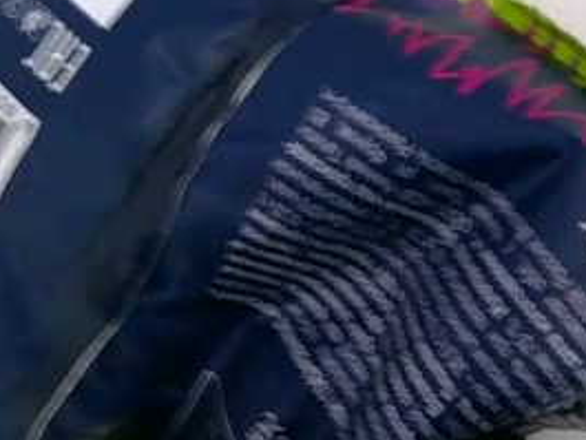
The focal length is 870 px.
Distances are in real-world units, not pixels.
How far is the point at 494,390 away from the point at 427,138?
0.033 metres

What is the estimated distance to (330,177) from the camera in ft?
0.371

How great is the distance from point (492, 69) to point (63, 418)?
80 millimetres

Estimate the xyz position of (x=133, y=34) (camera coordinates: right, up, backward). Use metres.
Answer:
(-0.022, 0.025, -0.125)

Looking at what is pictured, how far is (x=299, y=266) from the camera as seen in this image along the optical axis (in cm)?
11.8

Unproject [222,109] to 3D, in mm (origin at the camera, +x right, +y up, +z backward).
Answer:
(-9, 14, -119)

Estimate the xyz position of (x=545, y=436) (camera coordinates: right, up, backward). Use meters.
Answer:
(0.054, -0.046, -0.179)

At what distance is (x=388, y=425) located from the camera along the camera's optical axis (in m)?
0.114

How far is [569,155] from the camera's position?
11.0 centimetres

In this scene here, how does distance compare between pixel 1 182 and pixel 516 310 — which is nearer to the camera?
pixel 516 310

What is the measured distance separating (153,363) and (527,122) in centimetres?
6.2

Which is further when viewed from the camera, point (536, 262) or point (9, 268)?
point (9, 268)

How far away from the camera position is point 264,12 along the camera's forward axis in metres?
0.123

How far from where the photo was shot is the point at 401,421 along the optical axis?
4.48 inches

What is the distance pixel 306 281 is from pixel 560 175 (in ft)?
0.118

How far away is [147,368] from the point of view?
0.414ft

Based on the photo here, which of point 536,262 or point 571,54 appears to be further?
point 571,54

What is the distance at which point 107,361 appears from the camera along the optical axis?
0.417 ft

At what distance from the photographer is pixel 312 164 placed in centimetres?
11.4

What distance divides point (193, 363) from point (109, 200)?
2.6 cm
